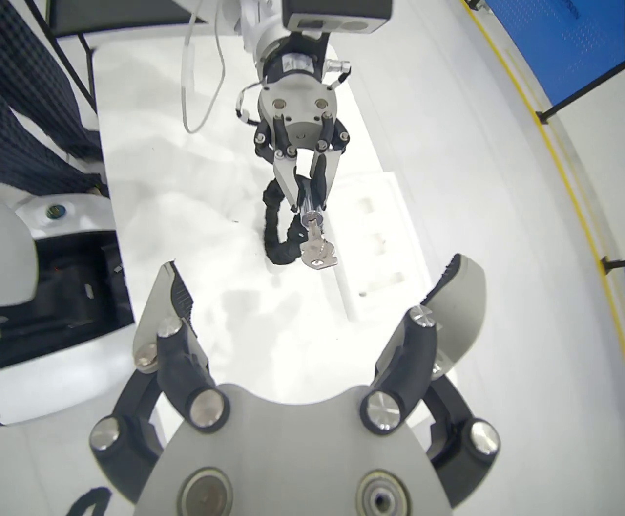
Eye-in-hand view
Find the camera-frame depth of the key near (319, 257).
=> The z-distance from the camera to the key near (319, 257) is 192 millimeters.
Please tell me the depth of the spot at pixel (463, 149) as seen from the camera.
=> By my estimate, the spot at pixel (463, 149) is 1649 millimeters from the camera.
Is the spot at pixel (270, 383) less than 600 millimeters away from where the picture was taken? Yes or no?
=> Yes
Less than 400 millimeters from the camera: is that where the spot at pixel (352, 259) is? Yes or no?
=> No
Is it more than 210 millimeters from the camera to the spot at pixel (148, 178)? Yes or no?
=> Yes
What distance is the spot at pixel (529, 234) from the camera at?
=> The spot at pixel (529, 234) is at a depth of 1640 millimeters.
